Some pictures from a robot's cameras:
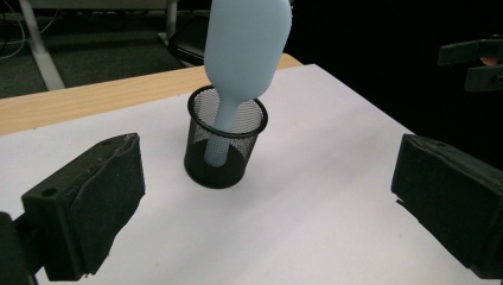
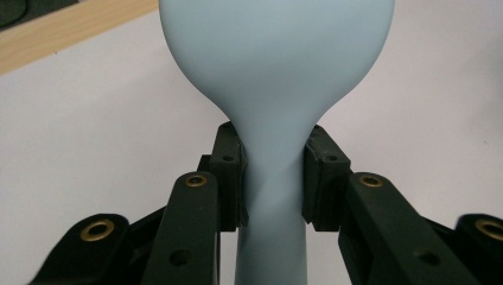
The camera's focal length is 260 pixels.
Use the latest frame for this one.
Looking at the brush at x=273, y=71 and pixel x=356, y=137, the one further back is pixel x=356, y=137.
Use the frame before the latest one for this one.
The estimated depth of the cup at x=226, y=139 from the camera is 26.6cm.
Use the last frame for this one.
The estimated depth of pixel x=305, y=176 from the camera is 9.6cm.
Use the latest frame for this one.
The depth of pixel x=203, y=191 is 6.8cm.
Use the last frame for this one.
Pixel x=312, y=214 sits 8.7cm from the camera.
